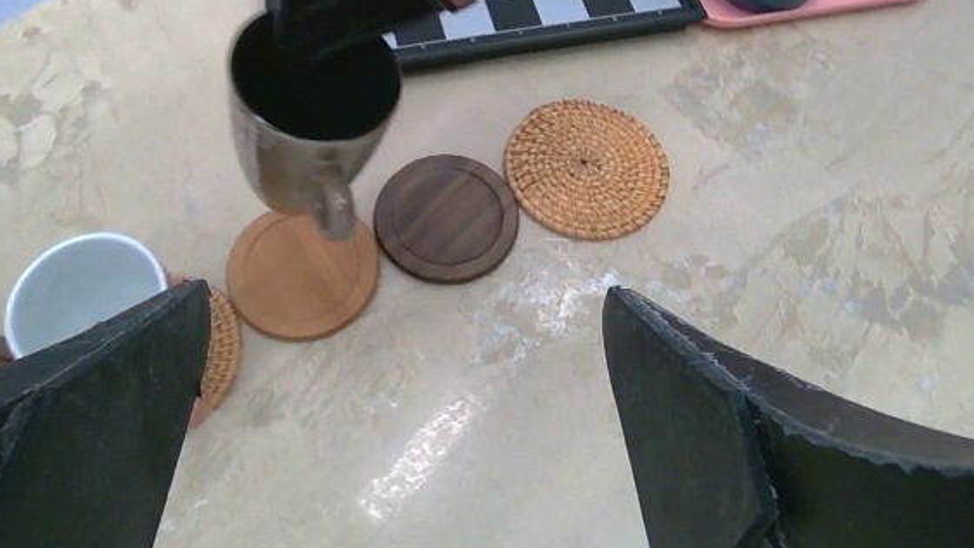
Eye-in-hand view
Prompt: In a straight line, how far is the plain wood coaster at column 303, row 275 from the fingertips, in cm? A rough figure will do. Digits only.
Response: 26

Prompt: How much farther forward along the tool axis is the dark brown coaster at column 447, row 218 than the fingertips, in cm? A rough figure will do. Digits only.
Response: 19

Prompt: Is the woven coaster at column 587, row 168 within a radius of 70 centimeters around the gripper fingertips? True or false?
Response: true

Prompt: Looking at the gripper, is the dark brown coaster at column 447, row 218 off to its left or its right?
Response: right

